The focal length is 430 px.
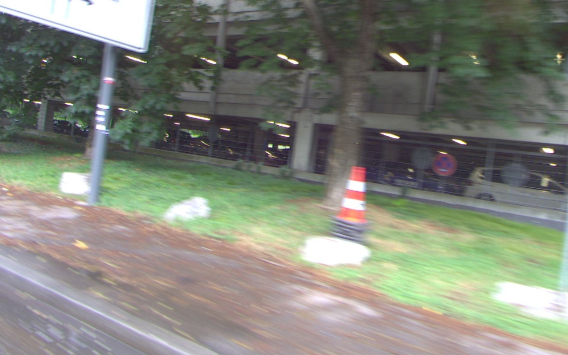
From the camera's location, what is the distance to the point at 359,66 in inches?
319

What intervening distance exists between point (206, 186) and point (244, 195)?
1550mm

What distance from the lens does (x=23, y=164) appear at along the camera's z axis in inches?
460

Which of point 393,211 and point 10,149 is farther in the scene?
point 10,149

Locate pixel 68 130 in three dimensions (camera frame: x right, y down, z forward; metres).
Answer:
(-10.27, -2.18, 21.83)

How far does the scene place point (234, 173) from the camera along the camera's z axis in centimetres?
1419

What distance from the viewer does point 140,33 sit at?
24.6ft

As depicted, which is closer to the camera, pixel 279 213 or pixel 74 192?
pixel 279 213

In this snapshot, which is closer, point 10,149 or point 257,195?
point 257,195

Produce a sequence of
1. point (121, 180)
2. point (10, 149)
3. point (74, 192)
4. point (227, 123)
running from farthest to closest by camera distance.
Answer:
point (227, 123) > point (10, 149) > point (121, 180) > point (74, 192)

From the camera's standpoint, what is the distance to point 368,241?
6.40m

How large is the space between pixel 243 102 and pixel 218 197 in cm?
682

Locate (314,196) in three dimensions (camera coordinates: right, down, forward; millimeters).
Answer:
(761, 438, 10479)

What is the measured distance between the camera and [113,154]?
1600 cm

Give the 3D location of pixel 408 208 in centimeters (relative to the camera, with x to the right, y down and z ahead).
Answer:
(290, 69, 984)

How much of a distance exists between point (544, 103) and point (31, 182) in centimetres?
1144

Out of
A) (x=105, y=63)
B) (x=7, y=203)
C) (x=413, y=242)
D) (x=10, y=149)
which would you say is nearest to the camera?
(x=413, y=242)

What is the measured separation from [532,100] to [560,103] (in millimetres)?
2030

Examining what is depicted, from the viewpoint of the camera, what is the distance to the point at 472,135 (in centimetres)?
1087

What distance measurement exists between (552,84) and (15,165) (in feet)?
41.0

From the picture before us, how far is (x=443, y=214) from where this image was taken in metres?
9.45

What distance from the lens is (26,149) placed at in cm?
1583

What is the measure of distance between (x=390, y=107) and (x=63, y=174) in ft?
27.8
